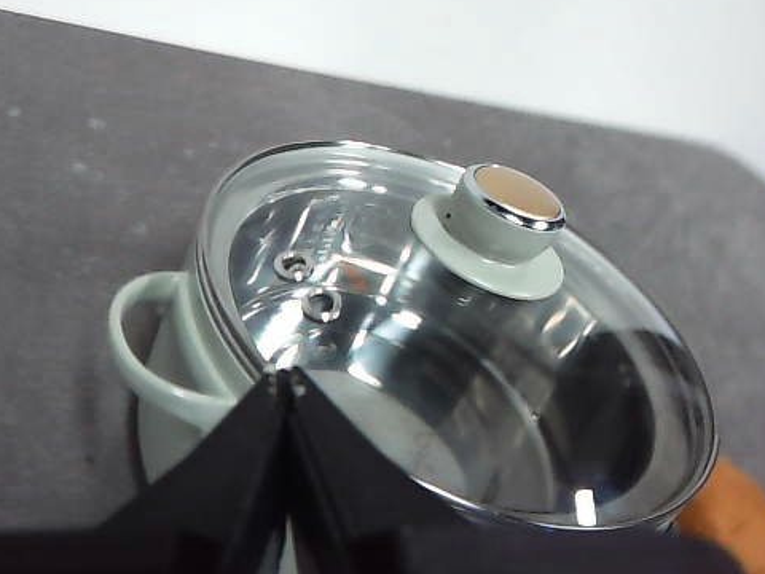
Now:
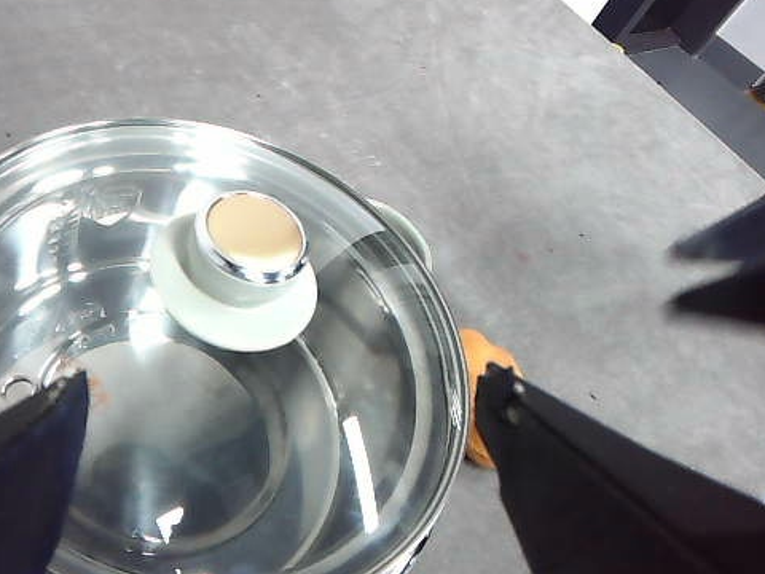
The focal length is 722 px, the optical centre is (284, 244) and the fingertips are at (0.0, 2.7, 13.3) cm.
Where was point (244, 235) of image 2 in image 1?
[506, 192]
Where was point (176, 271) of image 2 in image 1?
[437, 228]
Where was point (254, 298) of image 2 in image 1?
[507, 248]
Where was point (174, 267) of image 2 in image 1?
[436, 225]
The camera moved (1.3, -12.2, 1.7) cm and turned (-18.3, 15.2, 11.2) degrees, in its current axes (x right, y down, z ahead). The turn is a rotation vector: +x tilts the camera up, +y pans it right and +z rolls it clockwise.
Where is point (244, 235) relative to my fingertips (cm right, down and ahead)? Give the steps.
Same point in image 1: (506, 192)
Lens distortion: small
With the camera's turn undone = (506, 192) rotated by (18.3, -15.2, -11.2) degrees = (279, -72)
Disparity in y = -72 - 235 = -307 px
Pixels from centre = -72 - 244 = -316 px
Depth = (focal length * move down - pixels from centre * move ahead) / disparity = (722 * (-12.2) - (-316) * 1.7) / (-307) = (-8808.4 - (-537.2)) / (-307) = -8271.2 / (-307) = 26.9 cm
Right of the camera = (x - centre x) * depth / focal length = (244 - 284) * 26.9 / 722 = -1.5 cm
Down from the camera = (y - centre y) * depth / focal length = (235 - 244) * 26.9 / 722 = -0.3 cm
Offset = (right, down, depth) - fingertips = (-1.5, -0.3, 26.9) - (0.0, 2.7, 13.3) = (-1.5, -3.0, 13.6) cm
Between the fingers? no
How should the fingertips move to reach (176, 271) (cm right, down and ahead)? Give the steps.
Same point in image 1: (437, 228)
Lens distortion: small
With the camera's turn undone = (437, 228) rotated by (18.3, -15.2, -11.2) degrees = (216, -22)
Disparity in y = -22 - 271 = -293 px
Pixels from centre = -22 - 244 = -266 px
Depth = (focal length * move down - pixels from centre * move ahead) / disparity = (722 * (-12.2) - (-266) * 1.7) / (-293) = (-8808.4 - (-452.2)) / (-293) = -8356.2 / (-293) = 28.5 cm
Right of the camera = (x - centre x) * depth / focal length = (176 - 284) * 28.5 / 722 = -4.3 cm
Down from the camera = (y - centre y) * depth / focal length = (271 - 244) * 28.5 / 722 = 1.1 cm
Offset = (right, down, depth) - fingertips = (-4.3, 1.1, 28.5) - (0.0, 2.7, 13.3) = (-4.3, -1.6, 15.2) cm
Between the fingers? no
